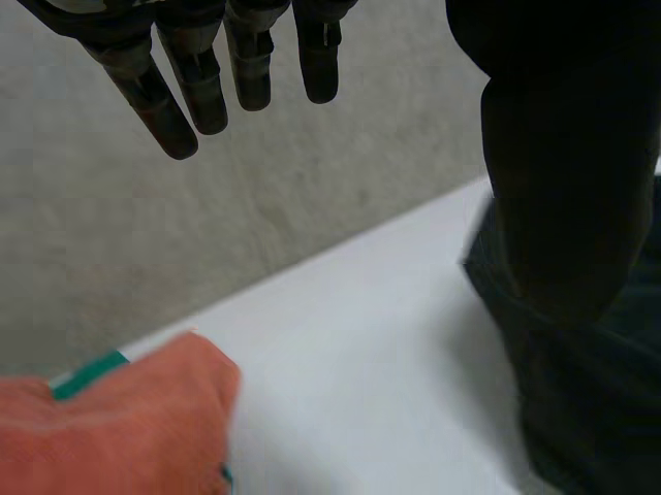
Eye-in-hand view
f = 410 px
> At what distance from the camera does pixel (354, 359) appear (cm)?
It's about 43.1 cm away.
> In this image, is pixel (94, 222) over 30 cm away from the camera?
yep
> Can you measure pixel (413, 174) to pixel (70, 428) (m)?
Around 0.701 m, point to point.
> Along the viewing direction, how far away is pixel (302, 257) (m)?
About 0.742 m.
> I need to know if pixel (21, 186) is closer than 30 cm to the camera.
nope
